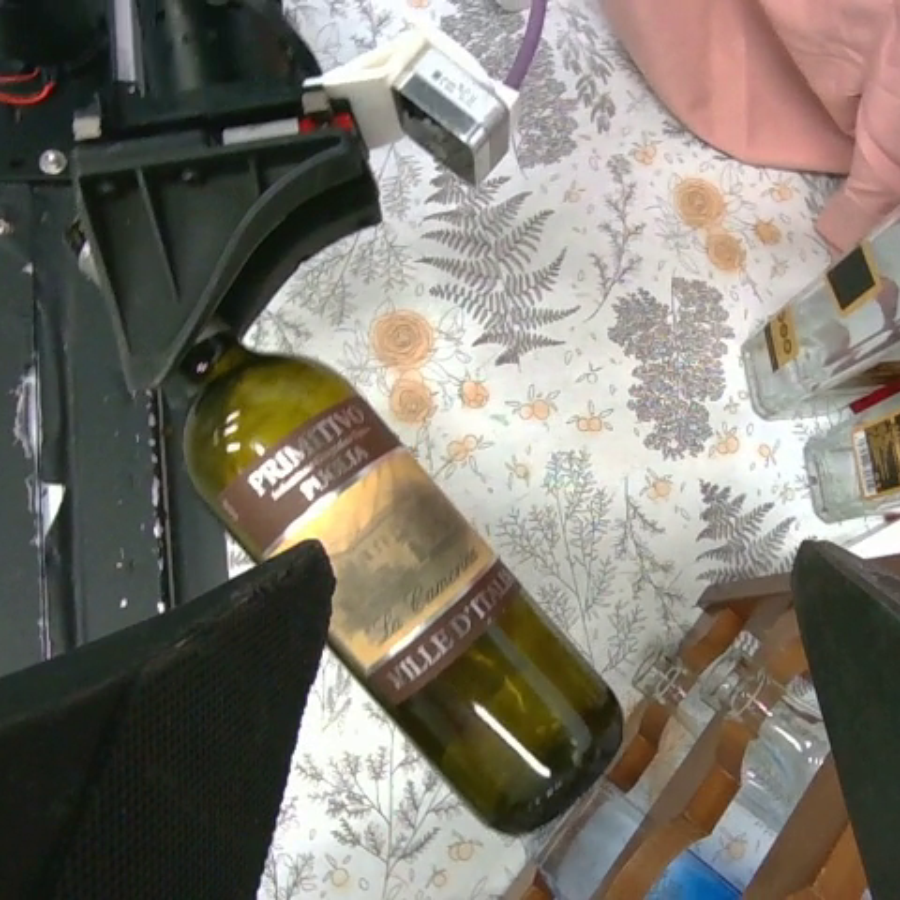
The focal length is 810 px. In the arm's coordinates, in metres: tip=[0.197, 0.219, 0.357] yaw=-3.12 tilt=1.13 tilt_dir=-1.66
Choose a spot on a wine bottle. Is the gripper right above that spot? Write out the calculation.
Wine bottle: at (389, 582)
Going straight down, the gripper lands at: (479, 608)
Offset right in the picture ≈ -0.033 m
Offset up in the picture ≈ 0.009 m
Picture right, in the arm's axes = (cos(yaw), sin(yaw)) = (cos(-3.12), sin(-3.12)) = (-1.000, -0.022)
Picture up, in the arm's axes = (-sin(yaw), cos(yaw)) = (0.022, -1.000)
Move = offset right · picture right + offset up · picture up = -0.033 · (-1.000, -0.022) + 0.009 · (0.022, -1.000) = (0.033, -0.008) m
New position = tip + move = (0.197, 0.219) + (0.033, -0.008) = (0.230, 0.211) m
Length of the move = √(0.033² + (-0.008)²) = 0.034 m
Lined up (within 0.02 m)? 0.034 ≥ 0.02, so no
